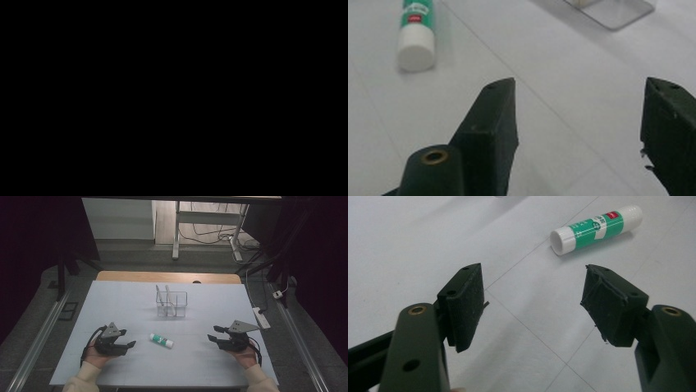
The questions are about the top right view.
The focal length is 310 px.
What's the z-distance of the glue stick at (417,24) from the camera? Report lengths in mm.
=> Approximately 237 millimetres.
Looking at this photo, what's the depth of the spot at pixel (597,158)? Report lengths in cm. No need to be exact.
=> Approximately 18 centimetres.
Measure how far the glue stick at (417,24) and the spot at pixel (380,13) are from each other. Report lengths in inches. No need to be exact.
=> Approximately 3 inches.
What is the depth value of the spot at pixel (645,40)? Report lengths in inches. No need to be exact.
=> Approximately 9 inches.
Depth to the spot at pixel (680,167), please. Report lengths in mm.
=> Approximately 77 millimetres.
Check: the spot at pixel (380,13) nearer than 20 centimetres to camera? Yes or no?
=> No.
